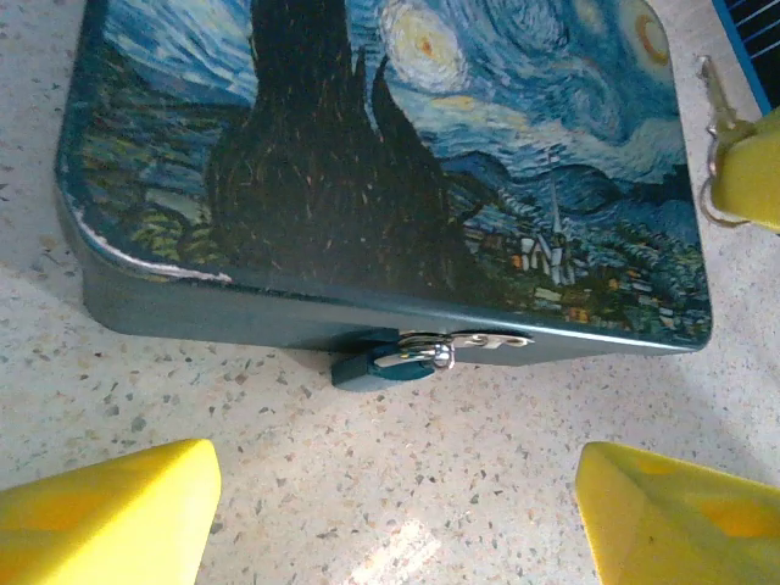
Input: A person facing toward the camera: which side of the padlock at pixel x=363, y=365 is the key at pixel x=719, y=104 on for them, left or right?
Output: left
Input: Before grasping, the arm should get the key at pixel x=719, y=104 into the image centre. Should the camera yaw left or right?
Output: right
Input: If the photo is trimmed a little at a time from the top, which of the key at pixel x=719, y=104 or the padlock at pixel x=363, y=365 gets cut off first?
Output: the key
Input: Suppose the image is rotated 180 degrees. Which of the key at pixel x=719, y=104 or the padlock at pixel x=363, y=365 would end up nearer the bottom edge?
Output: the key
